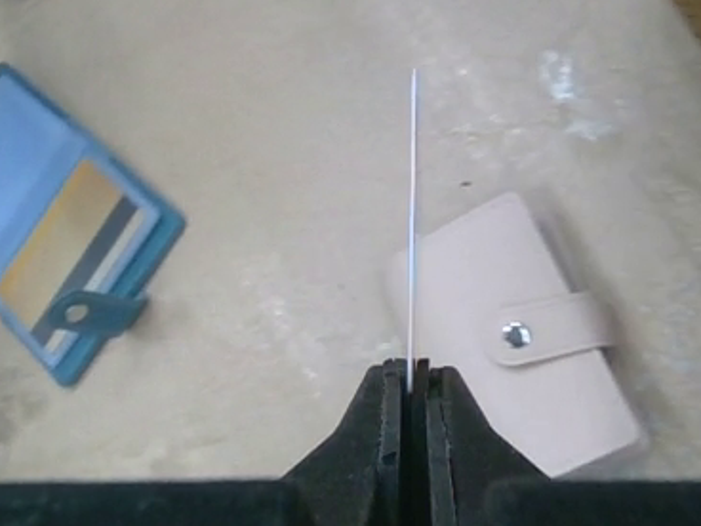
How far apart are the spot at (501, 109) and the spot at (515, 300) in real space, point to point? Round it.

9 centimetres

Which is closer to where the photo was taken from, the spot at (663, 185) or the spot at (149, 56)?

The spot at (663, 185)

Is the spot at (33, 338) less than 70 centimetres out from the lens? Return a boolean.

True

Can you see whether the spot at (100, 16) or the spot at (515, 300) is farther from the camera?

The spot at (100, 16)

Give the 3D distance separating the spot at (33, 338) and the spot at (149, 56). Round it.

16 centimetres

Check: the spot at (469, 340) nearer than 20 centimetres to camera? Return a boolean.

False

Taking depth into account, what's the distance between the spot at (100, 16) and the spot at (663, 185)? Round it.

32 centimetres

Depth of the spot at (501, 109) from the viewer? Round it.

35 centimetres

